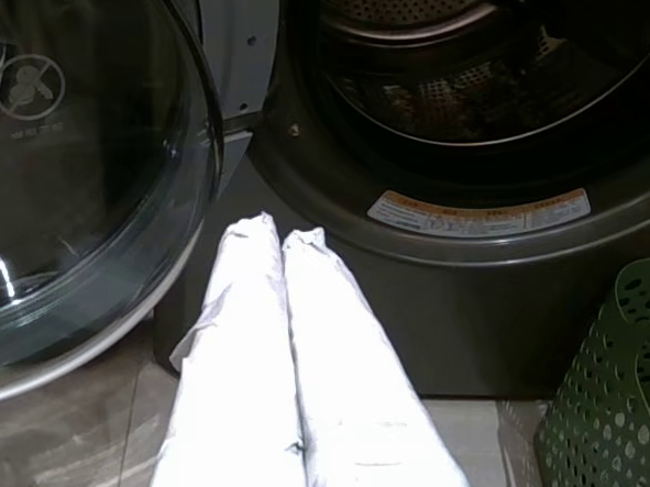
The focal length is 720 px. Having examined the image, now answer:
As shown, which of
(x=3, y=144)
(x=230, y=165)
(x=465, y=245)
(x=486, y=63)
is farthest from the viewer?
(x=486, y=63)

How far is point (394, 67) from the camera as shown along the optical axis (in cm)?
120.2

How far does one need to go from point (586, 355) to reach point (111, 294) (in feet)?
1.99

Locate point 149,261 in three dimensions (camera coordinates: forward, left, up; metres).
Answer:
(0.497, 0.127, -0.013)

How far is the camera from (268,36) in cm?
57.9

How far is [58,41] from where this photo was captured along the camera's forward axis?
461mm

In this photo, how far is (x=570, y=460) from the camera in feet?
3.00

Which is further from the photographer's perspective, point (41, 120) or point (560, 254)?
point (560, 254)

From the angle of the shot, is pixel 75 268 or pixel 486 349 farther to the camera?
pixel 486 349

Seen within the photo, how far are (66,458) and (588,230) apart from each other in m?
0.71

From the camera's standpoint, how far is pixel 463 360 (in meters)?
1.00

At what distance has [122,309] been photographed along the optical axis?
1.614 feet

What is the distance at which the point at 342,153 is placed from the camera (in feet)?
2.59

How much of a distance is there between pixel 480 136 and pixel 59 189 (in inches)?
21.03

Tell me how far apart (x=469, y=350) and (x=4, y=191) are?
26.44 inches

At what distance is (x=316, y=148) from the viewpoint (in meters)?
0.77

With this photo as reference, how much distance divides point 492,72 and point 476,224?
14.71 inches

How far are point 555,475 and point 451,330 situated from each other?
0.745 feet

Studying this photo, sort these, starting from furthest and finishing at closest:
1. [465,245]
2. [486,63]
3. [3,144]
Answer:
[486,63] → [465,245] → [3,144]

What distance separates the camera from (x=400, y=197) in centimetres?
82.6

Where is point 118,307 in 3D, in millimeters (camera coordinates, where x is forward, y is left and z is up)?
(493, 149, -46)

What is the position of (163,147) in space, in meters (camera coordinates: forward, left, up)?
(0.512, 0.119, 0.069)

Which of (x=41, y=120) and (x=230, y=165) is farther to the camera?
(x=230, y=165)
